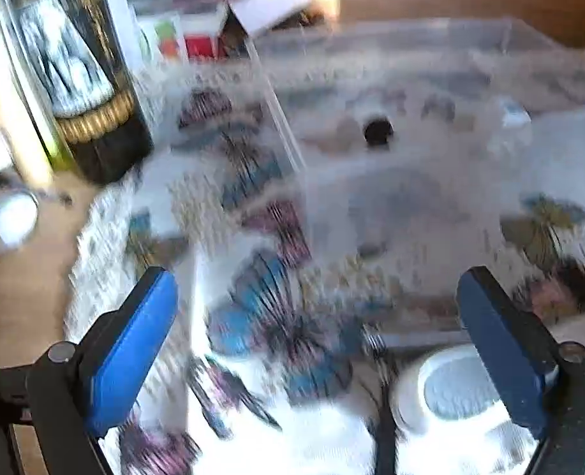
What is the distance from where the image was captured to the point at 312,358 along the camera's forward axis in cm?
18.8

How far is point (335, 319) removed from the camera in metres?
0.20

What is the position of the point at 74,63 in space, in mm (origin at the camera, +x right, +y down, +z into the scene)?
(-142, -103, 204)

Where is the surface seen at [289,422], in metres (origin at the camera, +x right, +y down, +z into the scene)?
(-0.003, 0.086, 0.167)

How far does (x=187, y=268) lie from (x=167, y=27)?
0.19 meters

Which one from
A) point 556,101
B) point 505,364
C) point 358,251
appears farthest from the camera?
point 556,101

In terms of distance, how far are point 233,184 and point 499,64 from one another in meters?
0.32

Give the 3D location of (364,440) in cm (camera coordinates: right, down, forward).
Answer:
(3.0, 9.3, 15.8)

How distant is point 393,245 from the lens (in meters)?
0.23

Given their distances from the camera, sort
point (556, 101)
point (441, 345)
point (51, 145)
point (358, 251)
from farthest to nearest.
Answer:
point (556, 101)
point (51, 145)
point (358, 251)
point (441, 345)

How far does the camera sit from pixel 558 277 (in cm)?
20.0

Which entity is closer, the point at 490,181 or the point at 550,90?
the point at 490,181

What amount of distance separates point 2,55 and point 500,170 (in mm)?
398

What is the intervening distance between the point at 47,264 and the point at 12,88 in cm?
13.8

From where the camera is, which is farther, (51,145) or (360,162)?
(51,145)

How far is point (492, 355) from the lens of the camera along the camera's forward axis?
8.3cm

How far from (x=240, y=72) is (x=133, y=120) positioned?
10.2 centimetres

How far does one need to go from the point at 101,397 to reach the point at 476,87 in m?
0.39

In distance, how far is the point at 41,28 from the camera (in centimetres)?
17.7

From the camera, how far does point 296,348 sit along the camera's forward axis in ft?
0.63

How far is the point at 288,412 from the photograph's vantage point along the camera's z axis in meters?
0.17

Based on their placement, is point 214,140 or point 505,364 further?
point 214,140

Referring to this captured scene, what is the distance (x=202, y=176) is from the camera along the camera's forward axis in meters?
0.27
